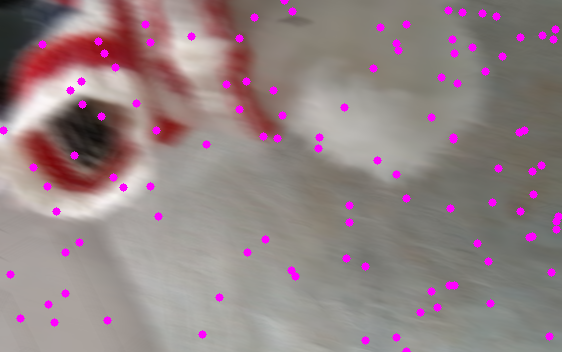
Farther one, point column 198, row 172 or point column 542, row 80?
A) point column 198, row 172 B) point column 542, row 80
A
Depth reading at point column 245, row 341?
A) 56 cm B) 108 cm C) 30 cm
A
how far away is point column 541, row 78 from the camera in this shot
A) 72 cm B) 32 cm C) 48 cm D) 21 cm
B
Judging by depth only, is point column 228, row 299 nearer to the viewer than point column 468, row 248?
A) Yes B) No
B
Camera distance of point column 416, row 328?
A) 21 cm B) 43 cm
B
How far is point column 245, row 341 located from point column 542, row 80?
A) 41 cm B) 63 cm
A
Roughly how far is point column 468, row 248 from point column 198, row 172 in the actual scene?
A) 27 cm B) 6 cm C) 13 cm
A
